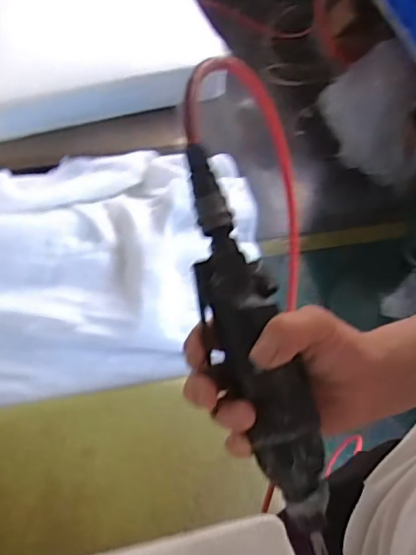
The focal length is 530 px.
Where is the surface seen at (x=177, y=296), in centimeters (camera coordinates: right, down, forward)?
(-10.1, 6.6, 162.7)

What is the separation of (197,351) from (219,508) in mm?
1082

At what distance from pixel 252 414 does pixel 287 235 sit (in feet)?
6.446

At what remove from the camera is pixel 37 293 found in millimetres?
1621

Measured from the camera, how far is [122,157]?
6.258ft

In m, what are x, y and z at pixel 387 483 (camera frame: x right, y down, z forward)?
(0.181, 0.213, 0.547)

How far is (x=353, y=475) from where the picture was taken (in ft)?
1.906

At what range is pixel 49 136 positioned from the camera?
2068 mm

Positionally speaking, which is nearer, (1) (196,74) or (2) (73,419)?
(2) (73,419)

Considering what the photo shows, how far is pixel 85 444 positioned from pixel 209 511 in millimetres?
370

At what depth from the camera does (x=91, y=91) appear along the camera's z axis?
200.1 cm

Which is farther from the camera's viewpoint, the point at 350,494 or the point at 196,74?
the point at 196,74

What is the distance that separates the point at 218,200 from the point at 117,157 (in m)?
1.599

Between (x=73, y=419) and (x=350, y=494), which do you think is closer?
(x=350, y=494)

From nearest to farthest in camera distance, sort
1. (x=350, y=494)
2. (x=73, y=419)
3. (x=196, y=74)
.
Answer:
(x=350, y=494) < (x=73, y=419) < (x=196, y=74)

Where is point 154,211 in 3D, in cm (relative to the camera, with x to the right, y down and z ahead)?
(-18.2, -20.5, 176.3)

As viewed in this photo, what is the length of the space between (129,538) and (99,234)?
909mm

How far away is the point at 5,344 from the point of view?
1.592 meters

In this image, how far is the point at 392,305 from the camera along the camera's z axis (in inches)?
75.72

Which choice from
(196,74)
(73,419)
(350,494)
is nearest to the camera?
(350,494)

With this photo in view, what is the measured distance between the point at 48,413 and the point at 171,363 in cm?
41.0

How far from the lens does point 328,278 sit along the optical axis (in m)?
2.262

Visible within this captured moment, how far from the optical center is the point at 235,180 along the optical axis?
1.911m
